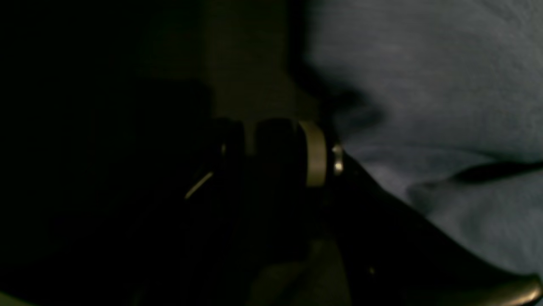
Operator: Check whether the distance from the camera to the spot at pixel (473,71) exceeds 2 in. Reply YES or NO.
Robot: YES
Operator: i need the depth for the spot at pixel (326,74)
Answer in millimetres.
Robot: ~137 mm
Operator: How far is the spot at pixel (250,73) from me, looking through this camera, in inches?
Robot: ~5.4 in
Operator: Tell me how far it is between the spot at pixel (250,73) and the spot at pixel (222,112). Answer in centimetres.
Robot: ~2.9 cm
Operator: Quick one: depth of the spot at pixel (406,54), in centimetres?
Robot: ~14.0 cm
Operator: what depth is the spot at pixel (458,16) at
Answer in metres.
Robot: ~0.144 m
